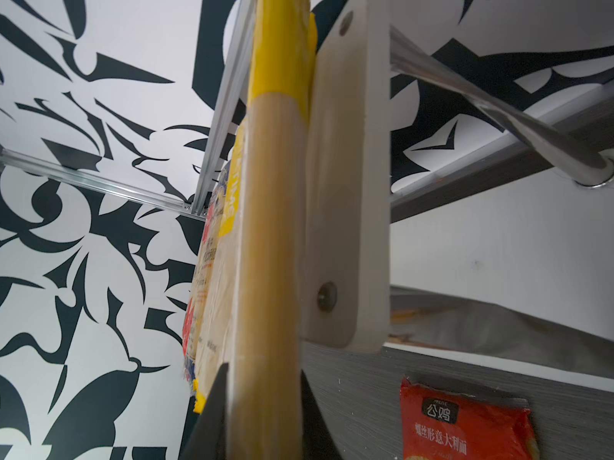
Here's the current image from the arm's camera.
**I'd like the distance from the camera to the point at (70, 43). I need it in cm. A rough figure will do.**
33

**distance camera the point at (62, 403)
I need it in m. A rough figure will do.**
0.56

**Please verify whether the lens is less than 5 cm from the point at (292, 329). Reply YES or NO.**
NO

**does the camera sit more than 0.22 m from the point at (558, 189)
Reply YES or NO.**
YES

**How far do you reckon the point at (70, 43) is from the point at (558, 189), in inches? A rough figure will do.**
25

